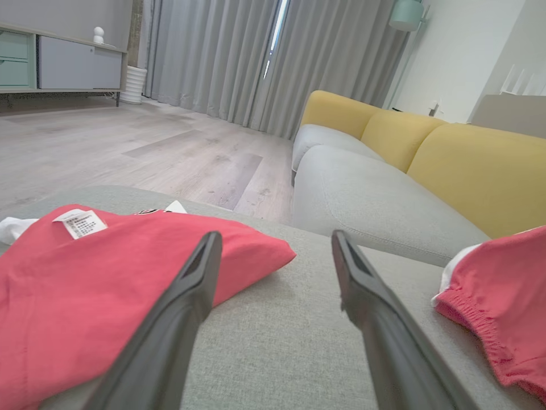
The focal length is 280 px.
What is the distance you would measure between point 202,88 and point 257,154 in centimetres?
164.4

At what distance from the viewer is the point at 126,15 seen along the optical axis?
276.4 cm

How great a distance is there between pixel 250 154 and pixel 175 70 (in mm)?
1904

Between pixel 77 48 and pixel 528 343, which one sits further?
pixel 77 48

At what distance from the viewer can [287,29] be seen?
321.3cm

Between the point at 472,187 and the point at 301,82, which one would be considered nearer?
the point at 472,187

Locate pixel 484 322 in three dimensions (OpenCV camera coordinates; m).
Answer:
(0.206, 0.115, 0.259)

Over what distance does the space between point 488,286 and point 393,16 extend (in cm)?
323.2

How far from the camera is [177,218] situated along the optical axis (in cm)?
25.6

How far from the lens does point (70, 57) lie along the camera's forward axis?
1.88 m

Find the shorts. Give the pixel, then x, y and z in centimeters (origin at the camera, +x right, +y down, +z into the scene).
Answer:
(542, 296), at (26.5, 8.9, 25.7)

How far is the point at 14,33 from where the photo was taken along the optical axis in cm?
147.6

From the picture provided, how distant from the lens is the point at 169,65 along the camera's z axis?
134.19 inches

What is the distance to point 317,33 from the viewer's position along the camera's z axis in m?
3.20

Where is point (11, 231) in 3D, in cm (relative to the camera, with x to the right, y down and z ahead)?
(-23.9, 2.4, 24.6)

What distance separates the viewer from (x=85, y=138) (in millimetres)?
1611

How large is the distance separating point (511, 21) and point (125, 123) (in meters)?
2.59

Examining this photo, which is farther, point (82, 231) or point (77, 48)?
point (77, 48)
